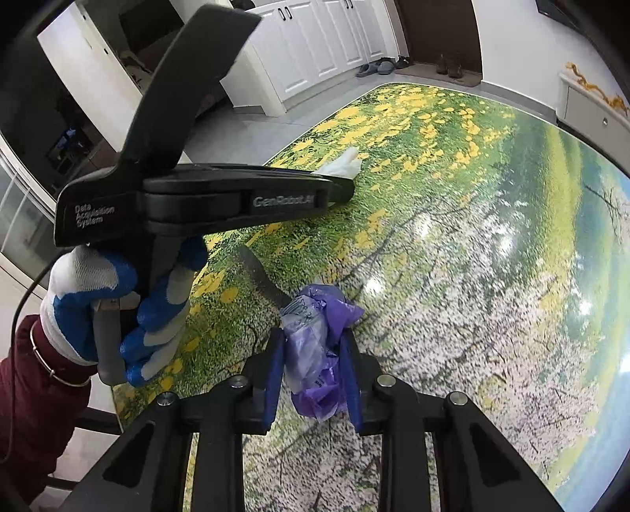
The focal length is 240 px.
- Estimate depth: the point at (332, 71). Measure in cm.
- 145.2 cm
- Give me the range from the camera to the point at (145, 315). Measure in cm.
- 9.7 cm
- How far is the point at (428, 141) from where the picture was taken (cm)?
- 18.7 cm
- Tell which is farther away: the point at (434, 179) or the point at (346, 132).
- The point at (346, 132)
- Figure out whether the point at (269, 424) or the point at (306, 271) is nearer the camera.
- The point at (269, 424)
